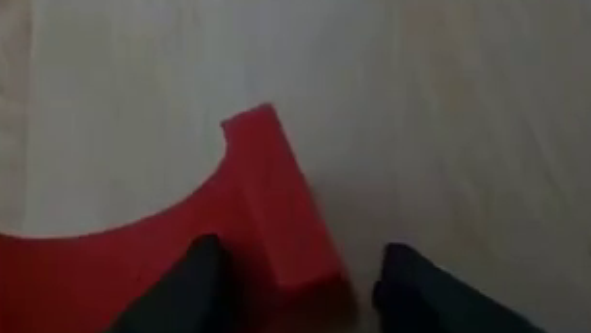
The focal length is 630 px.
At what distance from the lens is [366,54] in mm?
129

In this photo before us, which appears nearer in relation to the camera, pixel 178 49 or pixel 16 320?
pixel 16 320

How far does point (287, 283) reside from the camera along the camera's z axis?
0.298 ft

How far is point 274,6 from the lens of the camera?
0.449 ft

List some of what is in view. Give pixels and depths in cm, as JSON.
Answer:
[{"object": "arched cut-out", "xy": [129, 272], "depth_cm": 10.6}]

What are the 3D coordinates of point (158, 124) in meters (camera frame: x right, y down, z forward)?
(-0.029, -0.009, 0.130)

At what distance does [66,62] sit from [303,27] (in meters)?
0.055

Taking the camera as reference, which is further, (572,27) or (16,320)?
(572,27)

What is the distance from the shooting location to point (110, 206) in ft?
0.408

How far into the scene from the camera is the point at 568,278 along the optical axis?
10.8 cm

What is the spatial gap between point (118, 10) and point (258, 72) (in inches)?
1.55

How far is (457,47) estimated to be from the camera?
0.415 ft

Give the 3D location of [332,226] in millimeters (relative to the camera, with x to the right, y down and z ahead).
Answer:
(6, 11, 117)

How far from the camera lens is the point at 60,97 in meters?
0.137

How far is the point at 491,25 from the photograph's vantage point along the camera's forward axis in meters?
0.127

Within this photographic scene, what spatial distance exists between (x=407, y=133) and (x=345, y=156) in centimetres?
1.2

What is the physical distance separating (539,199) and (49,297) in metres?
0.086
